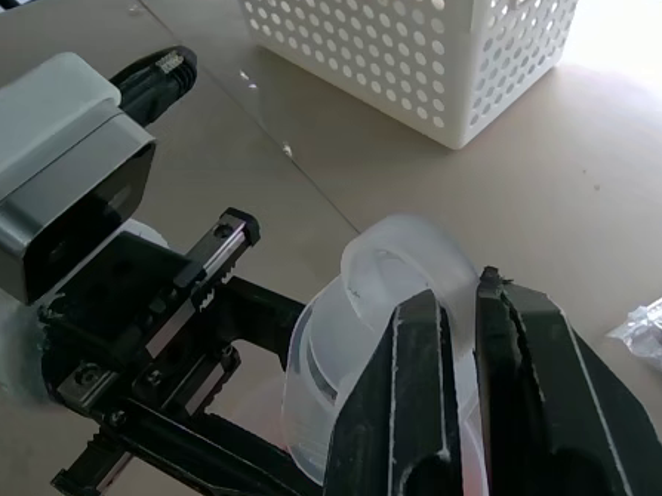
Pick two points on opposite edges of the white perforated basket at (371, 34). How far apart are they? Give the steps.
Real size ≈ 24.8 cm
Endpoints: (253, 34), (566, 34)
Size in pixels = 566 − 253 = 313 px
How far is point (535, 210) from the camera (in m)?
0.385
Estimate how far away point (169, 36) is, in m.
0.501
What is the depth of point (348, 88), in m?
0.444
